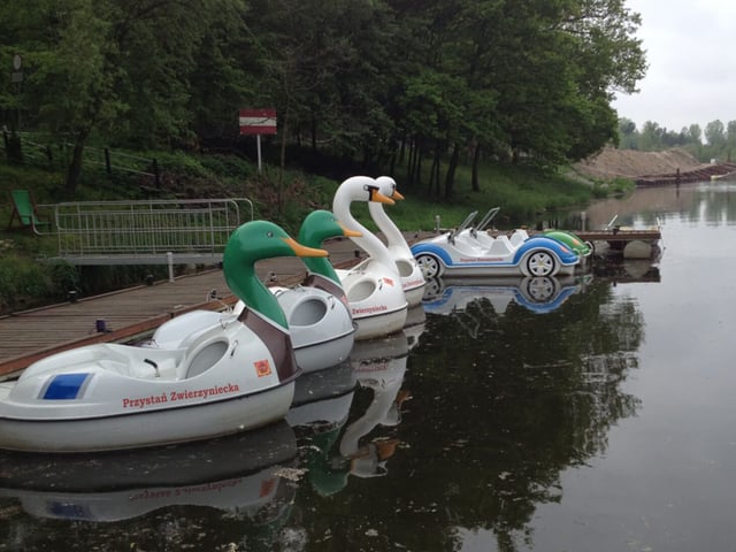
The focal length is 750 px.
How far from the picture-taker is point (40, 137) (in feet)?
72.6

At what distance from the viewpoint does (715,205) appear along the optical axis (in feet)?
146

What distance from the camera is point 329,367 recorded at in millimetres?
10524

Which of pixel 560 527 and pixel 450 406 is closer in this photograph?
pixel 560 527

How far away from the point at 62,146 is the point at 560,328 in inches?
705

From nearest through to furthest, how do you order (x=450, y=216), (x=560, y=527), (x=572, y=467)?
(x=560, y=527) < (x=572, y=467) < (x=450, y=216)

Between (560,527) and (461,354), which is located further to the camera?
(461,354)

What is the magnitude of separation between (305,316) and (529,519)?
17.5 feet

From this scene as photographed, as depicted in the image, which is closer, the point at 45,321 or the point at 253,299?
the point at 253,299

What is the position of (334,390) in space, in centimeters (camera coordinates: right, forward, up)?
(-44, 974, -149)

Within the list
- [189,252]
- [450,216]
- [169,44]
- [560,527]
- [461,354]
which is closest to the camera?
[560,527]

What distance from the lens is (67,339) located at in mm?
9710

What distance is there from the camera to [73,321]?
1109 cm

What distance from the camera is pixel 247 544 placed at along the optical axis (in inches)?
226

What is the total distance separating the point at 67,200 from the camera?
20.0 metres

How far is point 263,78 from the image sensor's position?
28.4 metres

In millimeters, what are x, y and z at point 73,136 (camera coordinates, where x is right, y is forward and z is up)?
(-8327, 21669, 3956)

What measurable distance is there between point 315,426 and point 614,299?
8563 millimetres

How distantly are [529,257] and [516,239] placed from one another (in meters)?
1.70

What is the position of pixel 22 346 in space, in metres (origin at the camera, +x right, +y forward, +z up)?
(-4.29, 9.56, -0.88)

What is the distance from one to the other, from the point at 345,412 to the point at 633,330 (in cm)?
557

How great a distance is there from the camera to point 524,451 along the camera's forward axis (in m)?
7.23

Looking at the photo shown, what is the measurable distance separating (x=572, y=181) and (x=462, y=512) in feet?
174
